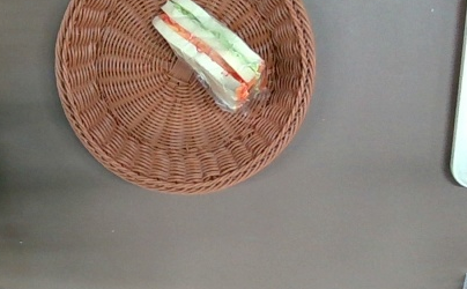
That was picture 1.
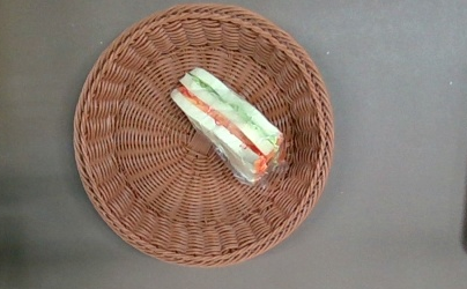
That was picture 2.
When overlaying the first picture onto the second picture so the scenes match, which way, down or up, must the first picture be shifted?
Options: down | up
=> down
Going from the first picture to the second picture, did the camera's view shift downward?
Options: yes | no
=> no
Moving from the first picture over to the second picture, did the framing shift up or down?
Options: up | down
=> up
